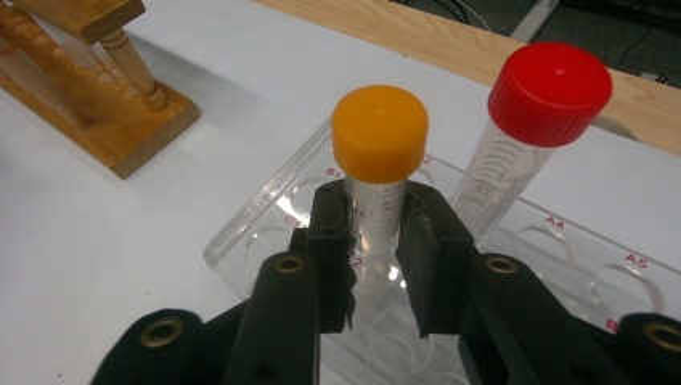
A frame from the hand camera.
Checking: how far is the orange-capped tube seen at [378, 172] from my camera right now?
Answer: 6.3 cm
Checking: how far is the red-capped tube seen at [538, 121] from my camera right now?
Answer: 6.8 cm
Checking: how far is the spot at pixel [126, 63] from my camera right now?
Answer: 19.9 cm
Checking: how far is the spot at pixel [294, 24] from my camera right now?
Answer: 30.6 cm
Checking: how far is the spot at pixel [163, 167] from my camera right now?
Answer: 22.4 cm
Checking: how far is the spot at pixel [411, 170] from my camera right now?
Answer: 6.5 cm
